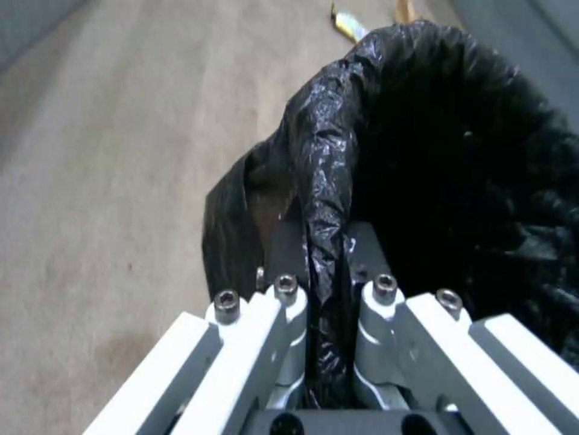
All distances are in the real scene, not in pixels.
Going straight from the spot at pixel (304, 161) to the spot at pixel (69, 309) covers 46 cm.
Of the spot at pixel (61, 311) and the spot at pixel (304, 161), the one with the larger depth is the spot at pixel (61, 311).
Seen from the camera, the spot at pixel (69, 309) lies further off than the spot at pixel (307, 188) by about 31 cm.
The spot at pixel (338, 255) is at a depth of 10 cm.
